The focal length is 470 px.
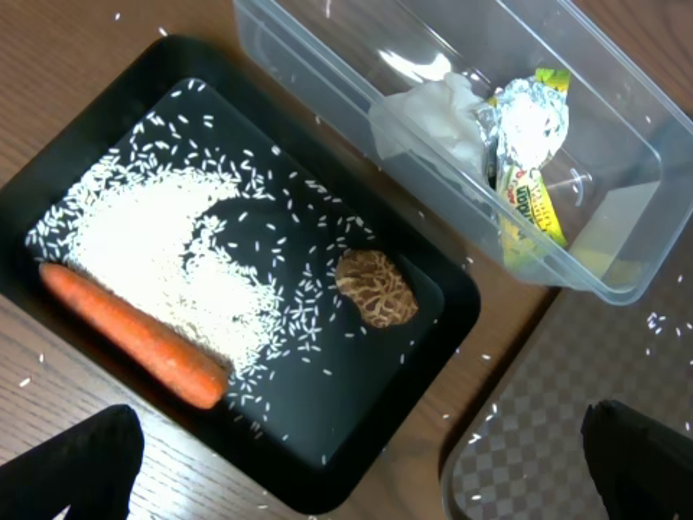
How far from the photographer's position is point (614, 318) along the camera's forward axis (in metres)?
0.377

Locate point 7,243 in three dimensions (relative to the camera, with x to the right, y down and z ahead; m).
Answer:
(-0.207, -0.010, 0.292)

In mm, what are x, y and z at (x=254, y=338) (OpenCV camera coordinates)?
(-62, 54, 324)

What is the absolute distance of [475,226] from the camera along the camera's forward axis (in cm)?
32.0

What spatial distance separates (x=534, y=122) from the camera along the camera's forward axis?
1.056ft

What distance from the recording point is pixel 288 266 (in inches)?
13.03

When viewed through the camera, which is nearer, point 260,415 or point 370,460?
point 370,460

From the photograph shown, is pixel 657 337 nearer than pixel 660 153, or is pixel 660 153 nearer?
pixel 660 153

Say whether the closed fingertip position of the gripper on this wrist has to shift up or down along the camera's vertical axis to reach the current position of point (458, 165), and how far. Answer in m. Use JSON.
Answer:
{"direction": "up", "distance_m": 0.089}

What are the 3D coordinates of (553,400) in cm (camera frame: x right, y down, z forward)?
(16.4, 11.1, 36.3)

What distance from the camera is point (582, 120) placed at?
344 millimetres

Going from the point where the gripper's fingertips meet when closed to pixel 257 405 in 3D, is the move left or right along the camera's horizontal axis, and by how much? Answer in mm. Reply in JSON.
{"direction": "left", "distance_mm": 63}

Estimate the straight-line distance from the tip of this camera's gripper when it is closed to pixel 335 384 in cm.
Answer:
24.4

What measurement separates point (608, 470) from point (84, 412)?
31.6cm

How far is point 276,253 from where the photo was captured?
0.330 metres

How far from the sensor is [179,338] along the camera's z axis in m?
0.306

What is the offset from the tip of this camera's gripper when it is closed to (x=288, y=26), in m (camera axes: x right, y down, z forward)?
(-0.035, -0.161, 0.162)

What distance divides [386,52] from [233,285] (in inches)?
8.11

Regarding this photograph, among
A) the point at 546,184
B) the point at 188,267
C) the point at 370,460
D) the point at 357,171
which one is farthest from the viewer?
the point at 546,184

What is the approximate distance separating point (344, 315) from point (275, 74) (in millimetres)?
175

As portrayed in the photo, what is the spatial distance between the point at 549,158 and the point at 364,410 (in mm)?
228

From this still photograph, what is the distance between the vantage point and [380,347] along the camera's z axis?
340mm

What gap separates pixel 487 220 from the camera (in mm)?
298

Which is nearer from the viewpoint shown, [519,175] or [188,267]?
[188,267]

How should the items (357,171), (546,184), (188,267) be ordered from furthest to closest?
(546,184), (357,171), (188,267)

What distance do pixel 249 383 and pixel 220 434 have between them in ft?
0.120

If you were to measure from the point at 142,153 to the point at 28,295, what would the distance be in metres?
0.111
